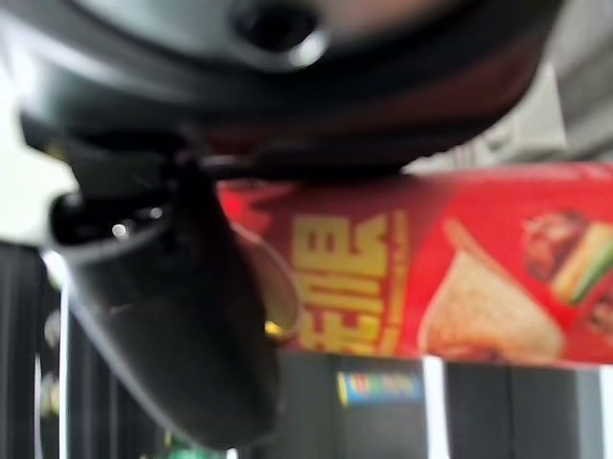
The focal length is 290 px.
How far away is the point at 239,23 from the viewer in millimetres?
41

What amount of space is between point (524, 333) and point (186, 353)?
88 millimetres

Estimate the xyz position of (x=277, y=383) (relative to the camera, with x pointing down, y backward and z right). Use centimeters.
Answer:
(4.5, -9.0, -0.9)

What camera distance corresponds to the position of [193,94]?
47mm

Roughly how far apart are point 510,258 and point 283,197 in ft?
0.21

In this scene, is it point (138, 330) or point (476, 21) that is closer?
point (476, 21)

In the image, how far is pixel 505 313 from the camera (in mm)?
79

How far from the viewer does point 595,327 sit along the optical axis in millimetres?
75

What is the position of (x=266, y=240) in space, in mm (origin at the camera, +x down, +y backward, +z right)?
(0, -82, -11)

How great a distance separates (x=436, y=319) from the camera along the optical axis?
0.276ft

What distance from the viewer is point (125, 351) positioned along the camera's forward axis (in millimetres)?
71

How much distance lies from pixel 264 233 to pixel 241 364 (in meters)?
0.04

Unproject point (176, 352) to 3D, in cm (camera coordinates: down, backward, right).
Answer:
(2.7, -6.8, -3.0)

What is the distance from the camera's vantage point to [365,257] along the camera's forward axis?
0.259ft

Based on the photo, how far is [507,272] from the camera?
79mm

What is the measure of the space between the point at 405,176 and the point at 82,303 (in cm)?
8.9

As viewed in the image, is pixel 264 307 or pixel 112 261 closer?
pixel 112 261

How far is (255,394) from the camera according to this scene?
3.09 inches

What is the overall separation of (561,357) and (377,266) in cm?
5.5

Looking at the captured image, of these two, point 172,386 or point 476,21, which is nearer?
point 476,21

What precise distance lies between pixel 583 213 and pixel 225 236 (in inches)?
3.65
